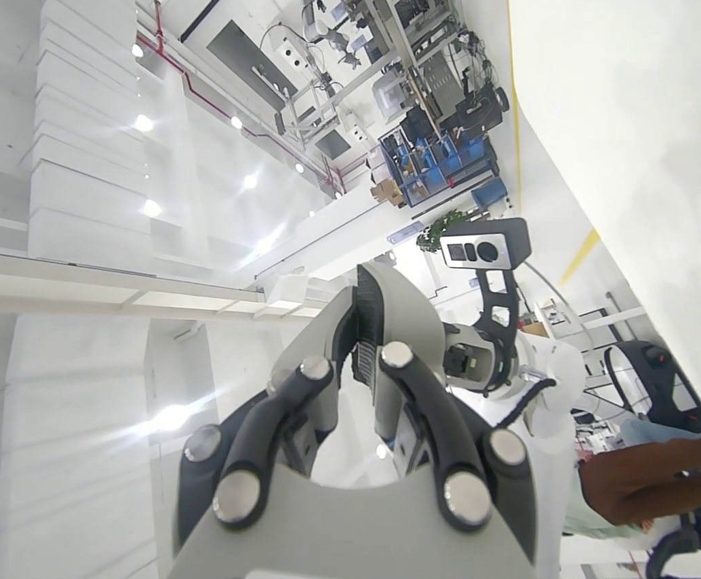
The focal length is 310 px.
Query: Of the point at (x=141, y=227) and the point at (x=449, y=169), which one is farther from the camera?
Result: The point at (x=449, y=169).
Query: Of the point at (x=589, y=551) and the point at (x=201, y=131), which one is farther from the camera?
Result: The point at (x=201, y=131).
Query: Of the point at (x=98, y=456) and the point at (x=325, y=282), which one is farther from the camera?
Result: The point at (x=325, y=282).
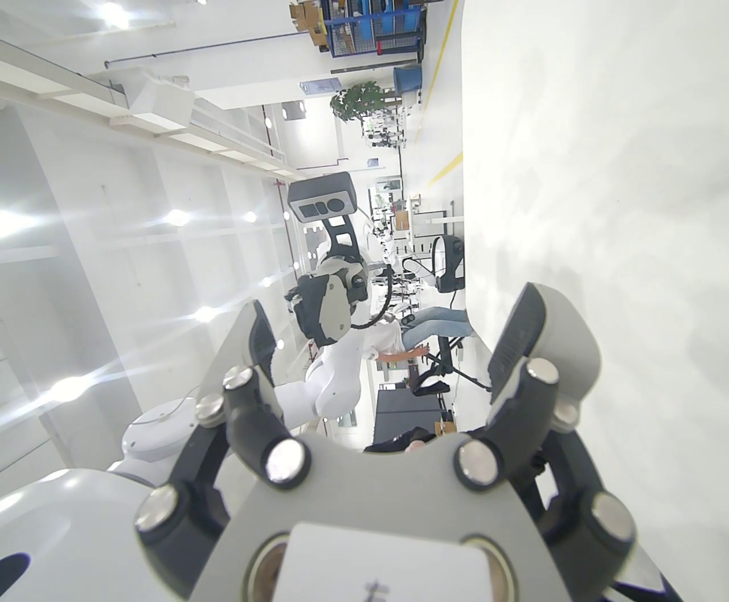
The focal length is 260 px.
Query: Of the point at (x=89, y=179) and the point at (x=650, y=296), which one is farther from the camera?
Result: The point at (x=89, y=179).
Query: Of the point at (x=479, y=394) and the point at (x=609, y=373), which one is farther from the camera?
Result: The point at (x=479, y=394).
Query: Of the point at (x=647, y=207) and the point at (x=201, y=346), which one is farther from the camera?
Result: The point at (x=201, y=346).
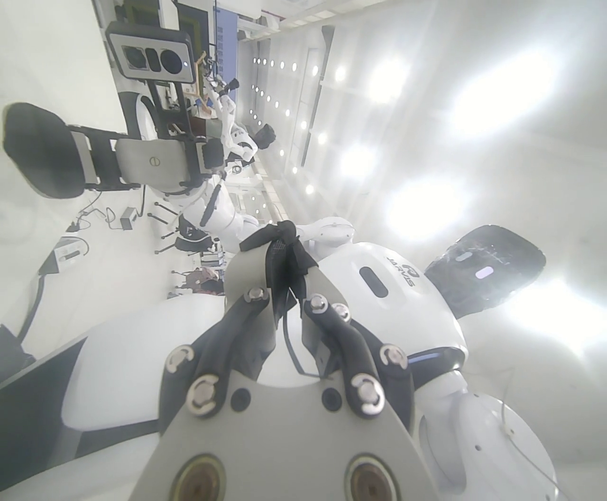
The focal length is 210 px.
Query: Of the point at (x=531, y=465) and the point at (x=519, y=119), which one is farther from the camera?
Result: The point at (x=519, y=119).
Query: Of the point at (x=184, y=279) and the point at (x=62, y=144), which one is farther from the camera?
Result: The point at (x=184, y=279).
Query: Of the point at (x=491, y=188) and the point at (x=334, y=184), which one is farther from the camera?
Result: The point at (x=334, y=184).
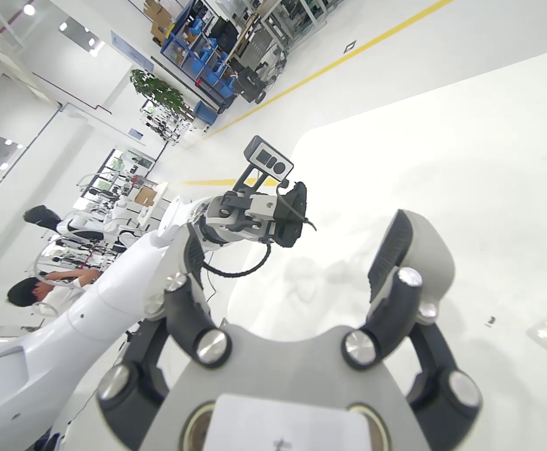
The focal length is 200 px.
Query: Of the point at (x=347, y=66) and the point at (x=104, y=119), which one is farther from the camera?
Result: The point at (x=104, y=119).
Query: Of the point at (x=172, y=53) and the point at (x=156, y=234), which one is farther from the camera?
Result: The point at (x=172, y=53).
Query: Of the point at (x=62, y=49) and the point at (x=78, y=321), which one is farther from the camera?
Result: The point at (x=62, y=49).
